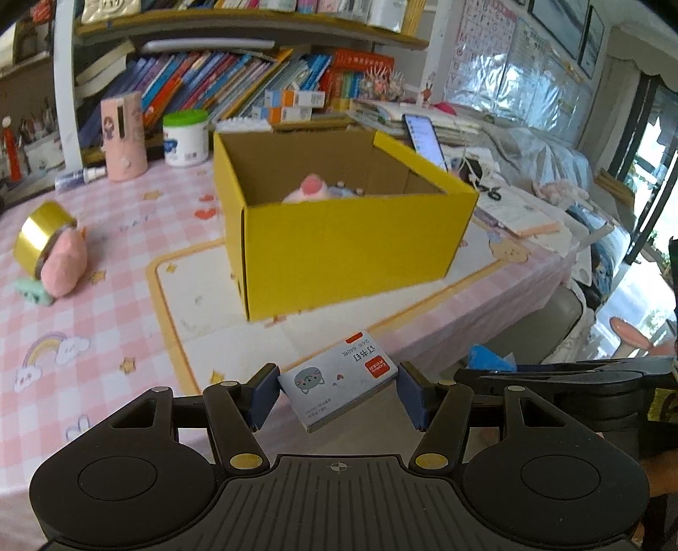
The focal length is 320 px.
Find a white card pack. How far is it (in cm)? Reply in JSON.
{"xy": [330, 383], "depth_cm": 14.0}
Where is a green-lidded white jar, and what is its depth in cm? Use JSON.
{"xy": [184, 129], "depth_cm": 48.1}
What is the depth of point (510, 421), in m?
0.070
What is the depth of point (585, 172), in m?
2.167
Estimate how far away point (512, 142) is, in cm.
134.5
